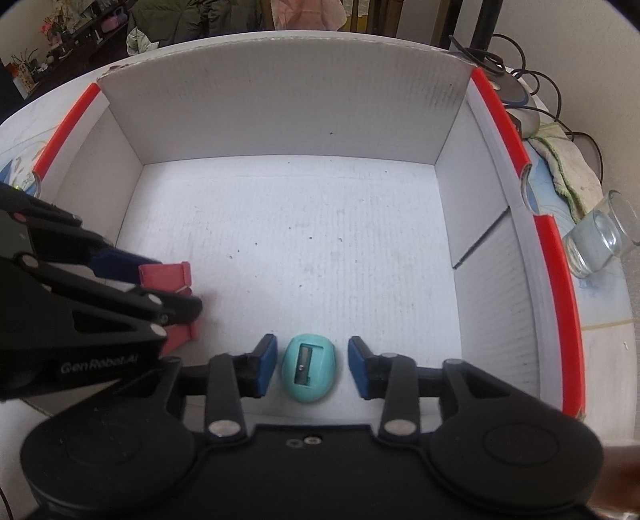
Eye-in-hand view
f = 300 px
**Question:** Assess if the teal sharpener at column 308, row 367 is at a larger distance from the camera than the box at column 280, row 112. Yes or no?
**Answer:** No

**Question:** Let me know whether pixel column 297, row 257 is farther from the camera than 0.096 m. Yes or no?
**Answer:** Yes

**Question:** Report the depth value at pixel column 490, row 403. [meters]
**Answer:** 0.060 m

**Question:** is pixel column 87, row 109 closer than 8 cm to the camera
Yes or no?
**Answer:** No

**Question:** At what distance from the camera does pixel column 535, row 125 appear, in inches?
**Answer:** 10.5 in

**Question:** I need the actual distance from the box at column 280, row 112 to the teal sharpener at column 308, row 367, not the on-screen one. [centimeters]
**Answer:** 18.0 cm

